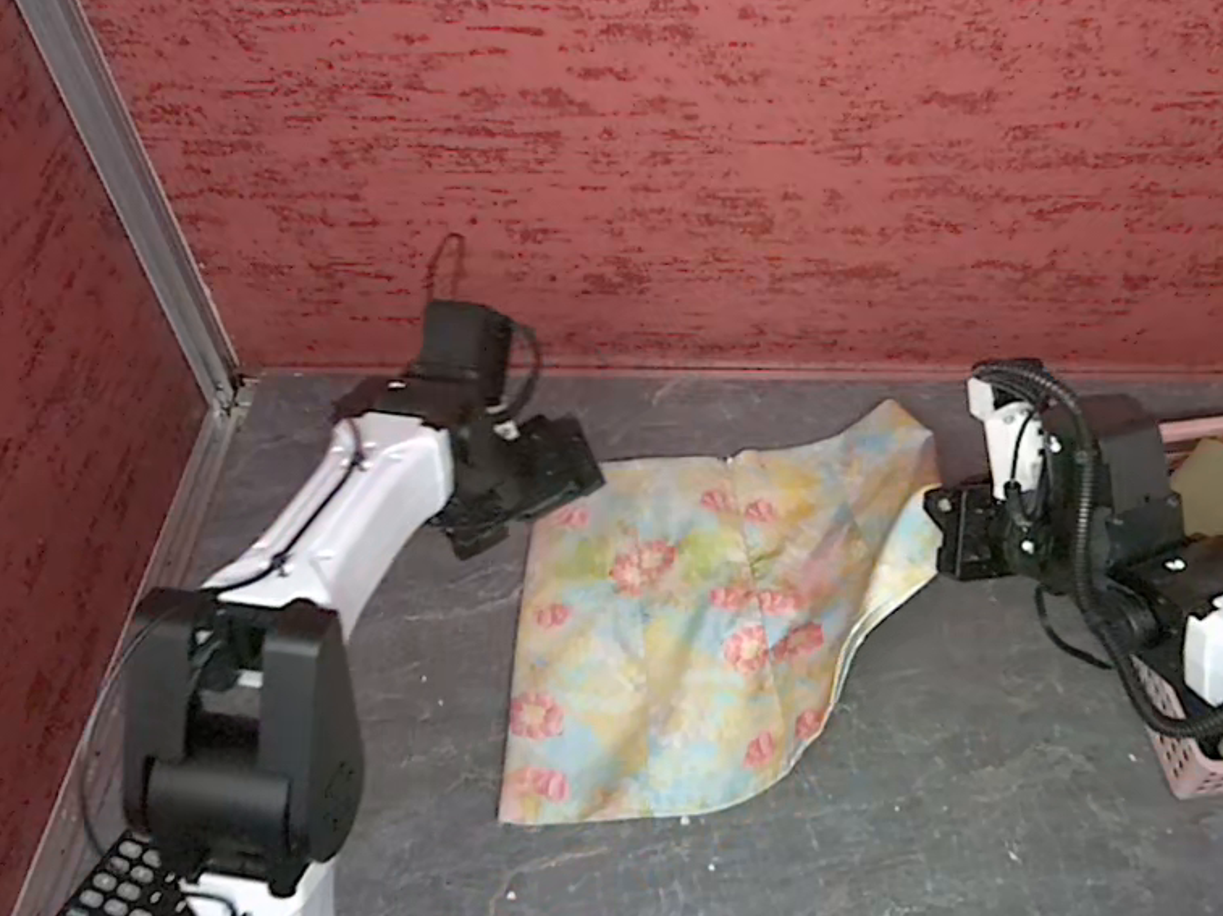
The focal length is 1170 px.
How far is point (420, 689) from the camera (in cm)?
100.2
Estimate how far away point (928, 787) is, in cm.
95.1
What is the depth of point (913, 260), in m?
1.15
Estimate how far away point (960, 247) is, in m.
1.14
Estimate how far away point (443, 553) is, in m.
1.09
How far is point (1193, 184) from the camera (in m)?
1.09
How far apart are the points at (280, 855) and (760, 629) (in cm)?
53.8
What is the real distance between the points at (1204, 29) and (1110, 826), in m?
0.66
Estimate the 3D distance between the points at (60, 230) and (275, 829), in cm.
68.4
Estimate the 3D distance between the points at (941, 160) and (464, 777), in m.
0.68
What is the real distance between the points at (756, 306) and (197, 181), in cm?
54.5
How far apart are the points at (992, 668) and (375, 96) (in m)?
0.73
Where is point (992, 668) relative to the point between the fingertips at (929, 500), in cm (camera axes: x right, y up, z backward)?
7.8, -14.7, -13.6
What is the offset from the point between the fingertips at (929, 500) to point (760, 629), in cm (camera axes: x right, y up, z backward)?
-12.4, -11.4, -14.2
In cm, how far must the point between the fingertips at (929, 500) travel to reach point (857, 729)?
22.3
